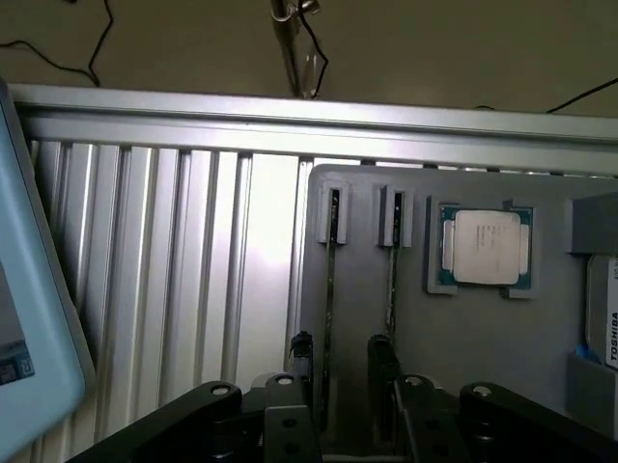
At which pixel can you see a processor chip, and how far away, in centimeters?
(486, 247), 21.6 centimeters

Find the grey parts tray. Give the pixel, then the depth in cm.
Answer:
[366,288], 23.1 cm

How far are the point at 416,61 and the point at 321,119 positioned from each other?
0.980 meters

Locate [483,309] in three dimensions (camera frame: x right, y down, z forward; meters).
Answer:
(0.105, 0.044, 0.228)

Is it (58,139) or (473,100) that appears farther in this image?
(473,100)

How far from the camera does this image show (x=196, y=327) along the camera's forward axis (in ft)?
0.784

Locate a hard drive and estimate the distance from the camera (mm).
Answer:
[603,322], 205 mm

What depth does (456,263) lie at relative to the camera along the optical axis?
21.7 centimetres

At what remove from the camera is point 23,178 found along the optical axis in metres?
0.210

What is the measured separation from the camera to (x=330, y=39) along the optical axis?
1.080m

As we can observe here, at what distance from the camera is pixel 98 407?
0.781ft

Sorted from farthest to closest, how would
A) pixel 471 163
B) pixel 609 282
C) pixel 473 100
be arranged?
pixel 473 100, pixel 471 163, pixel 609 282

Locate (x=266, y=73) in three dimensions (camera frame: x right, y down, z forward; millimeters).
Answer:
(-120, -473, 1105)

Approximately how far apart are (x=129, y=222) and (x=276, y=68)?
0.989 meters

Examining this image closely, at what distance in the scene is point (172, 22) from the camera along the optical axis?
3.673 ft

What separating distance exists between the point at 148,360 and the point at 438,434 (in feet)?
0.681

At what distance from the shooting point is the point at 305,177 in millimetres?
243

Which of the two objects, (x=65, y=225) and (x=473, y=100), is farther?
(x=473, y=100)

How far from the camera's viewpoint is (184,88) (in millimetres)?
1109

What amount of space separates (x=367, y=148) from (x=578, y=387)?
0.185m
